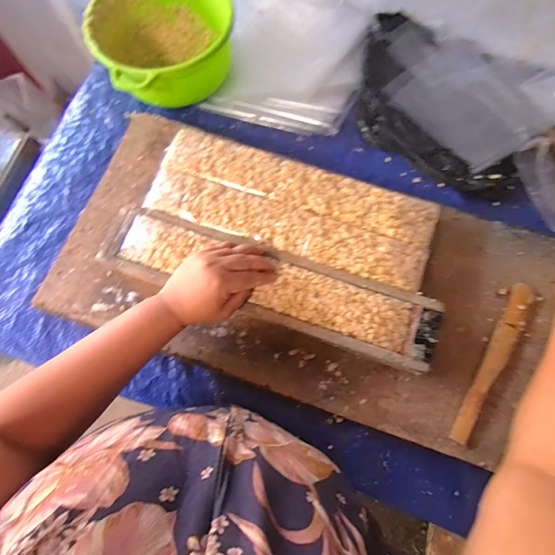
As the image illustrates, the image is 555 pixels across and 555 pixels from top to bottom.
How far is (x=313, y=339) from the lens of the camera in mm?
414

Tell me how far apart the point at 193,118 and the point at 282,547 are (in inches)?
22.01

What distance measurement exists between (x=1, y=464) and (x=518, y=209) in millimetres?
680

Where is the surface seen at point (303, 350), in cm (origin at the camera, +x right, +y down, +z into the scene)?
(3.4, 9.4, 41.0)

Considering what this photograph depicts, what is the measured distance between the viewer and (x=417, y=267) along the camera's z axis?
40.3 cm

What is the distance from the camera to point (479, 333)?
41.4cm

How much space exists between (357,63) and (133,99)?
37.2 cm

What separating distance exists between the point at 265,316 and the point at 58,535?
0.25m

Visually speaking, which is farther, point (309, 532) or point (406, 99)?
point (406, 99)

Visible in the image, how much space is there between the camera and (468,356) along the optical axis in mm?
405

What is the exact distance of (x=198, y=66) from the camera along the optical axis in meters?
0.47

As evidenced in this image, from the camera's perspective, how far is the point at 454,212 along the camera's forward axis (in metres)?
0.46

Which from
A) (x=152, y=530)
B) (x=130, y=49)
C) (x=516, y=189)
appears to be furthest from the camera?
(x=130, y=49)

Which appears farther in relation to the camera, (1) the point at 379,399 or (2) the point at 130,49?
(2) the point at 130,49

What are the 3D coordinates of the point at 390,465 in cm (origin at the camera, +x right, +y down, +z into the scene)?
(13.7, 23.0, 38.7)

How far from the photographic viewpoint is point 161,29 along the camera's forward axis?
0.55 metres

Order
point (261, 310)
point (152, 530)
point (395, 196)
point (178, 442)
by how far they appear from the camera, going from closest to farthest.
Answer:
point (152, 530) → point (178, 442) → point (261, 310) → point (395, 196)

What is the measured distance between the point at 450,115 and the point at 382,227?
24.2 cm

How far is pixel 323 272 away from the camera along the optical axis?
40.5 cm

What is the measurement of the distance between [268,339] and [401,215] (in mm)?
236

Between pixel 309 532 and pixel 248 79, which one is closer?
pixel 309 532

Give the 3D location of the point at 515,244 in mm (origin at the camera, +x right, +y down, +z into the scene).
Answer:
(327, -45, 443)

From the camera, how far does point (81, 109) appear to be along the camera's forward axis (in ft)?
1.75
